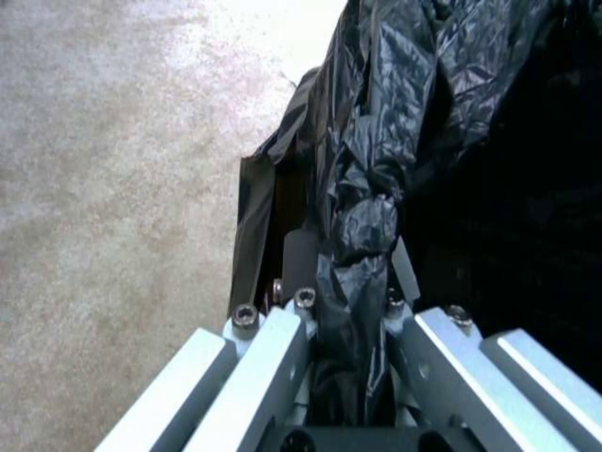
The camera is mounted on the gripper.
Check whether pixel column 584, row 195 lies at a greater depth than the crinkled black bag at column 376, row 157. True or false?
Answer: true
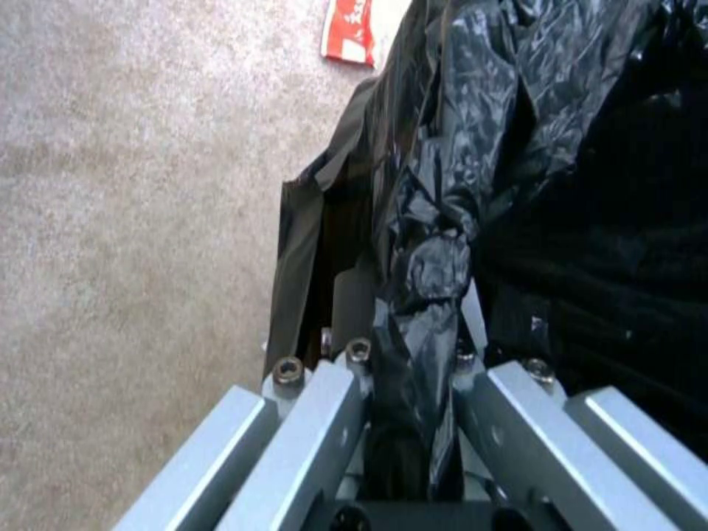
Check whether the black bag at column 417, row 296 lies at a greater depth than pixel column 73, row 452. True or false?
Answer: false
